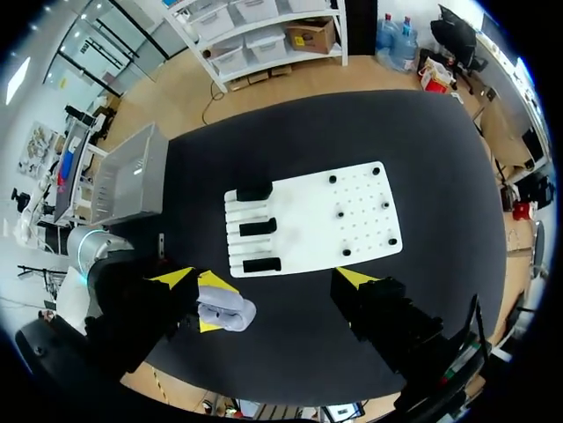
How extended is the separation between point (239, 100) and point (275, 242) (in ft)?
4.903

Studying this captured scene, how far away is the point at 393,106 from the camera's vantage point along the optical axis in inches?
11.69

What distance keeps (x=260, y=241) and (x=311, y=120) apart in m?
0.253

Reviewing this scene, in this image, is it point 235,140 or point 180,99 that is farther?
point 180,99

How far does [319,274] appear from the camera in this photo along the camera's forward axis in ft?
0.911

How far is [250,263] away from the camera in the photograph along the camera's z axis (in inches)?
11.10

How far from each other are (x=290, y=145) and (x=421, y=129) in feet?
0.963

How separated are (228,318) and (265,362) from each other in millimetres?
247

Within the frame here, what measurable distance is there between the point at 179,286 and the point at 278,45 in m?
1.609

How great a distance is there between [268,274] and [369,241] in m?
0.174

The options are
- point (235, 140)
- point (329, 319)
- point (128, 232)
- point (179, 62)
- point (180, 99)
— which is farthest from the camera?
point (179, 62)

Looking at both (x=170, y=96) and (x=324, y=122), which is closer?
(x=324, y=122)

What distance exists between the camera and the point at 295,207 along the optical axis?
0.307m

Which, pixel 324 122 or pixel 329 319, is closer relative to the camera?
pixel 329 319

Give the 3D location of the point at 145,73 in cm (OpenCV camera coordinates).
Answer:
(-228.0, -240.5, 216.2)

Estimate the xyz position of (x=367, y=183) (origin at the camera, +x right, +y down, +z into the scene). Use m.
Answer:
(0.162, -0.036, 0.281)

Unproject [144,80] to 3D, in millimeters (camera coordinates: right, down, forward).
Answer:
(-2341, -2321, 2272)

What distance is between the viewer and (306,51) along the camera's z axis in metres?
1.140

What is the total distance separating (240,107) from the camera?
1391 millimetres

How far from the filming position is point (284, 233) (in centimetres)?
30.2

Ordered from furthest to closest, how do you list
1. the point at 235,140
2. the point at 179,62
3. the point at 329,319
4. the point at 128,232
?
the point at 179,62, the point at 128,232, the point at 235,140, the point at 329,319

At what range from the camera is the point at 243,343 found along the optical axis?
0.282 metres

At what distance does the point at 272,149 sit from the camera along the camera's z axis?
351 millimetres
